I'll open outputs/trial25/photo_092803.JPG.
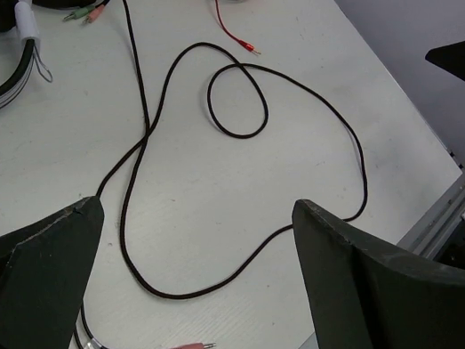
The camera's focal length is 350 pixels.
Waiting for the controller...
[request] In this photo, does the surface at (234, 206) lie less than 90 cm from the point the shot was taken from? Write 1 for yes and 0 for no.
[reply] 1
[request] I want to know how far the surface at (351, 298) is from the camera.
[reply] around 9.0 cm
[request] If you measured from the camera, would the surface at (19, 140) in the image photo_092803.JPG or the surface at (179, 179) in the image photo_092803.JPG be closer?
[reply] the surface at (19, 140) in the image photo_092803.JPG
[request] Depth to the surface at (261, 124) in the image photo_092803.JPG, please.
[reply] around 48.4 cm
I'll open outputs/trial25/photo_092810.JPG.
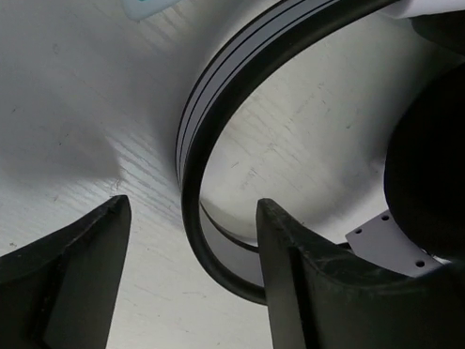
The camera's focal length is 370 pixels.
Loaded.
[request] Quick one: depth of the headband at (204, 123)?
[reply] around 11.3 cm
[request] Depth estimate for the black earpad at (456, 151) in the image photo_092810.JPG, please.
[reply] around 18.3 cm
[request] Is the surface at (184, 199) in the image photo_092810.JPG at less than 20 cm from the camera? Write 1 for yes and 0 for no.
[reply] 1
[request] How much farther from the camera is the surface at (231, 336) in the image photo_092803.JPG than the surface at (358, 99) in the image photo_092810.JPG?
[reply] 15.5 cm
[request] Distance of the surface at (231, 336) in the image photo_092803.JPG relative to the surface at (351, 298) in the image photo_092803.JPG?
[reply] around 28.4 cm
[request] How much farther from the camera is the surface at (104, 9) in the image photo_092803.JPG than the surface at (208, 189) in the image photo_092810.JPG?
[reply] 25.0 cm
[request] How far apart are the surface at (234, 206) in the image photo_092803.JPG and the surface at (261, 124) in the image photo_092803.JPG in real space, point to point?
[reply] around 13.5 cm
